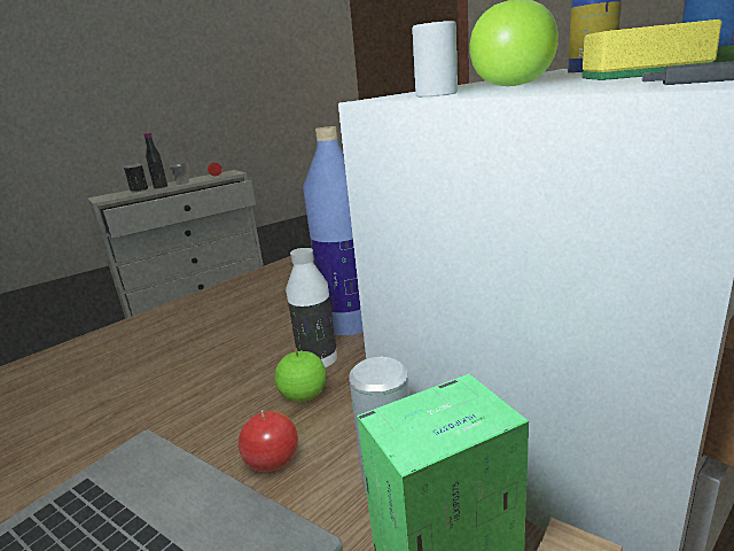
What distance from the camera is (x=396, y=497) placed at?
0.30m

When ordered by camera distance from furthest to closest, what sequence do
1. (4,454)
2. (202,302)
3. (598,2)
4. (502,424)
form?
(202,302)
(4,454)
(598,2)
(502,424)

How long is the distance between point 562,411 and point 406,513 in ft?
0.50

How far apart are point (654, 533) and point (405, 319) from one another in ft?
0.82

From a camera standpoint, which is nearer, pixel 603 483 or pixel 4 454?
pixel 603 483

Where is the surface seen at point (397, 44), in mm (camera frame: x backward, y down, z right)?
(-2530, -1169, 154)

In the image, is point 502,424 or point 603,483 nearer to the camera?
point 502,424

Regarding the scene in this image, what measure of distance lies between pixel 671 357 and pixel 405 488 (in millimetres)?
180

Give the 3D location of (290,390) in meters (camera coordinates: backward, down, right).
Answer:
(-0.609, 0.140, -0.093)

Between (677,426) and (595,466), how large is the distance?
0.08 m

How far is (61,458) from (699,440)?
63.2 centimetres

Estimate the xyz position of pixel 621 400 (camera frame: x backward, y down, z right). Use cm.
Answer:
(-33.9, 8.4, 17.2)

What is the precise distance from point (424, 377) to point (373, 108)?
25.2 centimetres

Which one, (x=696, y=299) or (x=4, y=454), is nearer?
(x=696, y=299)

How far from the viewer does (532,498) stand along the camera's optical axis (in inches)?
16.99

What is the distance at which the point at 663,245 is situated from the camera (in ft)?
0.94

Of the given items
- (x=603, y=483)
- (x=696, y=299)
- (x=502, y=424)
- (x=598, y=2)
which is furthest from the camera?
(x=598, y=2)

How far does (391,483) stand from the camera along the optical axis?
306mm

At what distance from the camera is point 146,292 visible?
7.265 feet

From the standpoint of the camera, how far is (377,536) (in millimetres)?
367

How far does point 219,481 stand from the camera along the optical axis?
50.7 centimetres

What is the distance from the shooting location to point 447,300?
1.403 feet

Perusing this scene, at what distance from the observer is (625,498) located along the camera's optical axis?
14.27 inches
